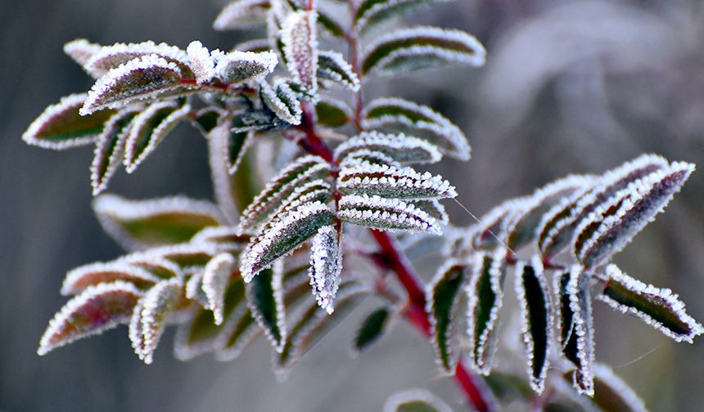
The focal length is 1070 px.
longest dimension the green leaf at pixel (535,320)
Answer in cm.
Roughly 2.2cm at its longest.

